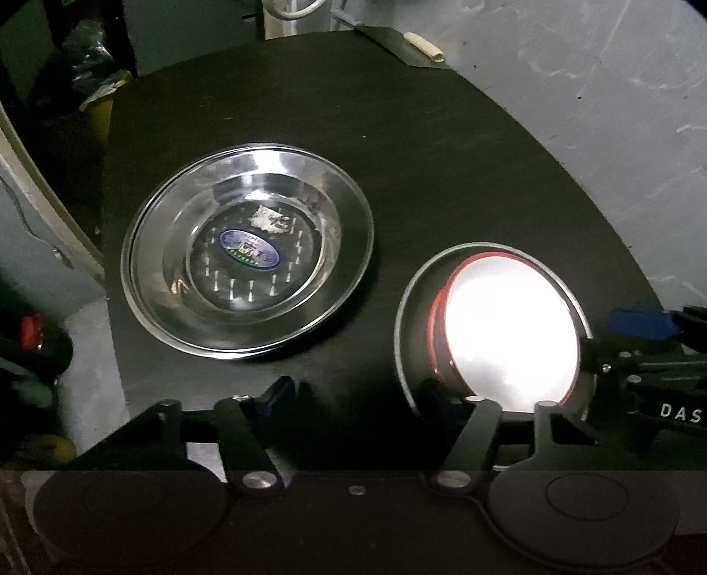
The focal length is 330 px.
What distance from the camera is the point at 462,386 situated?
132 mm

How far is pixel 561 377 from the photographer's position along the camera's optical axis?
0.14 meters

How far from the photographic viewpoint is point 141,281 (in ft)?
0.57

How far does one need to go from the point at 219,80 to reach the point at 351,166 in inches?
9.71

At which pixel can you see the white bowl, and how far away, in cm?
[507, 335], 14.6 cm

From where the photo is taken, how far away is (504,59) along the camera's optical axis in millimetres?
315

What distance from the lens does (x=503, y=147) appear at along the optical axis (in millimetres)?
317

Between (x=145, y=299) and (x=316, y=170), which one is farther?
(x=316, y=170)

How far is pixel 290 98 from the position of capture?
0.31 meters

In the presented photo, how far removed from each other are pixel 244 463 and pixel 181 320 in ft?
0.45

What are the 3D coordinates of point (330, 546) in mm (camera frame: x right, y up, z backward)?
(-4, -38, -42)

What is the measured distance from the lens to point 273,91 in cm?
31.7

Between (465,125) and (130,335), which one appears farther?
(465,125)

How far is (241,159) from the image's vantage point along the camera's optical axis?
22.2 cm

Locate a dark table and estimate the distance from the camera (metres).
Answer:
(420, 155), 0.288 metres

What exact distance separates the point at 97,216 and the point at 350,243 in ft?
4.67

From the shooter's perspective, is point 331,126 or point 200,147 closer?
point 200,147

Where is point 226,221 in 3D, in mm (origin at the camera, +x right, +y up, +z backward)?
(-95, 59, -220)

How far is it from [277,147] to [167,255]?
0.11 metres

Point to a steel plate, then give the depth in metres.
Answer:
(248,252), 0.213 metres
